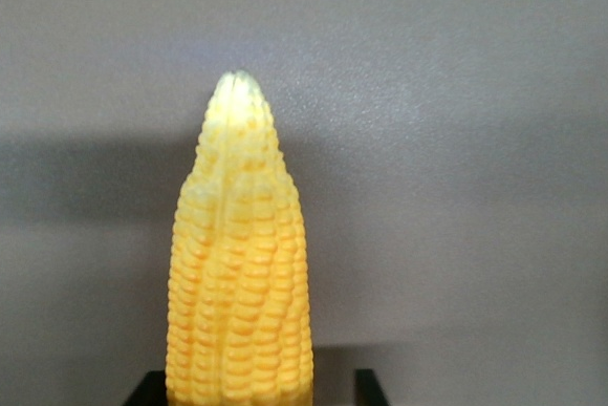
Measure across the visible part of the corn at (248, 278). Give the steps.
True span ≈ 4.3 cm
Opposite edges: (169, 278), (307, 278)
Apparent span = 307 - 169 = 138 px
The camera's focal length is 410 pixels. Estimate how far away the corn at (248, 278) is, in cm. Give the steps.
Depth = focal length * true span / apparent span = 410 * 4.3 / 138 = 12.8 cm
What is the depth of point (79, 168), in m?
0.13
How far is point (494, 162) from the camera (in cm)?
14.5
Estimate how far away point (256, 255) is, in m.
0.12
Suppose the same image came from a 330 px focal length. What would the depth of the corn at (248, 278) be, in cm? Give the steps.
Depth = focal length * true span / apparent span = 330 * 4.3 / 138 = 10.3 cm
